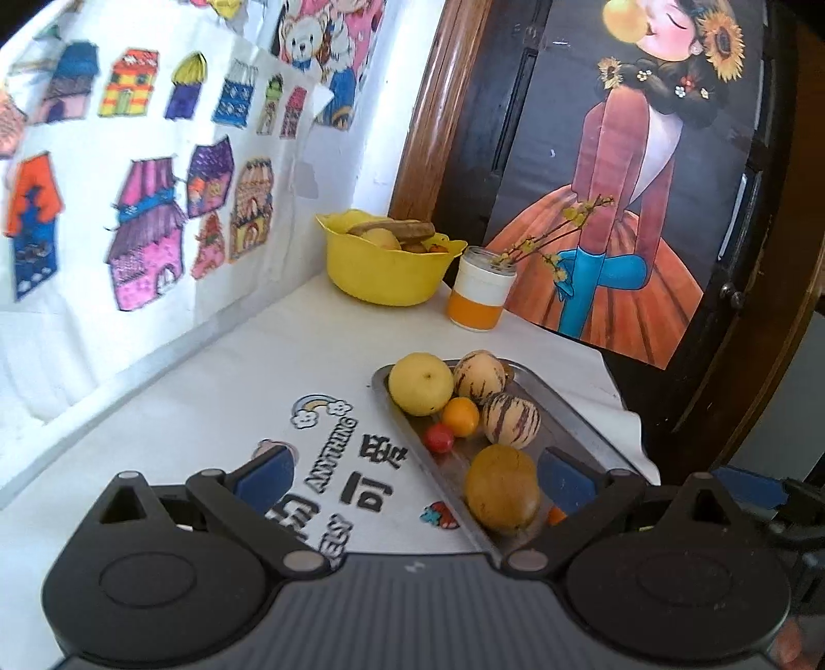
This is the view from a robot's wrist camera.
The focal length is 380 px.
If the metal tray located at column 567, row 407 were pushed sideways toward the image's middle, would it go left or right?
Left
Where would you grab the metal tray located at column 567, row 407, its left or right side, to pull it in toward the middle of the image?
Left
